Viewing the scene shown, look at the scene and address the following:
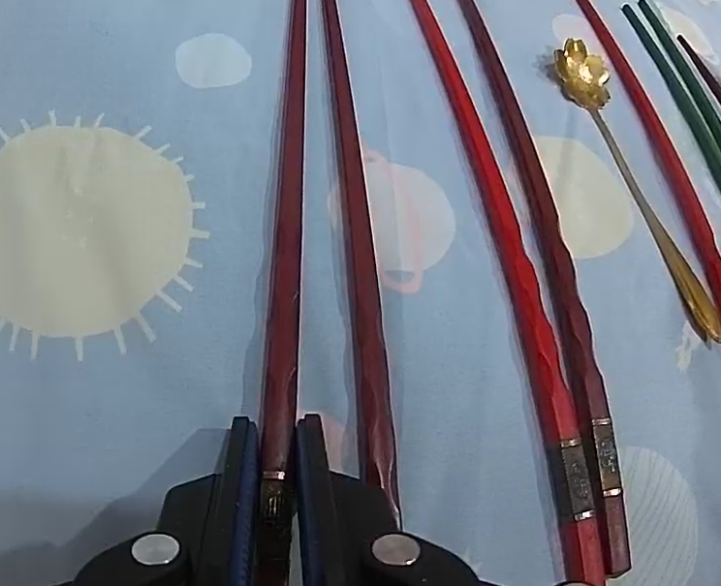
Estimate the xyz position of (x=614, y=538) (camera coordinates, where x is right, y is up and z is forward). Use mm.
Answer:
(64, -60, 129)

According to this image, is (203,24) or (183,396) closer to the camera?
(183,396)

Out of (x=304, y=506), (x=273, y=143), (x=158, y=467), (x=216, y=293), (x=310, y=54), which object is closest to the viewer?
(x=304, y=506)

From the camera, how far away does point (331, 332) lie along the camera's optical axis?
0.140m

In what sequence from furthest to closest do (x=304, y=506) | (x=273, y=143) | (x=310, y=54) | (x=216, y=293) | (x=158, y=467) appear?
(x=310, y=54), (x=273, y=143), (x=216, y=293), (x=158, y=467), (x=304, y=506)

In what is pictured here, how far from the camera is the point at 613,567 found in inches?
4.97

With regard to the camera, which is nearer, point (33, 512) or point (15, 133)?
point (33, 512)

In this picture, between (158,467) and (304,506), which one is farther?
(158,467)

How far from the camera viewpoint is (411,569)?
0.076m

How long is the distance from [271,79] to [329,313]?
7.8cm

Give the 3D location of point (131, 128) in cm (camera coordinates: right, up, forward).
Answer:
(-6.3, 4.6, 15.2)

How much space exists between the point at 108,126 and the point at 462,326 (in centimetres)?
11.0

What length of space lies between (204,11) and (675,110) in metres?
0.191

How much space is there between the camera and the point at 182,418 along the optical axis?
12.2 centimetres

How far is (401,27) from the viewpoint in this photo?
0.197 meters

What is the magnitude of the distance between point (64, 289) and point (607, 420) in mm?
138

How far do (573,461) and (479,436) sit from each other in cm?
2.5

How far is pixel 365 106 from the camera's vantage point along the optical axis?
0.576ft

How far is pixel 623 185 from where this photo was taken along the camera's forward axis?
0.188m

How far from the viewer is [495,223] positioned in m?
0.164

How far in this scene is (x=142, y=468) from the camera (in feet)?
0.378

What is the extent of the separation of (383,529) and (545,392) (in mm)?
71

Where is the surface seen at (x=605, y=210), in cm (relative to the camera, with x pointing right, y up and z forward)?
(8.0, 2.6, 18.0)
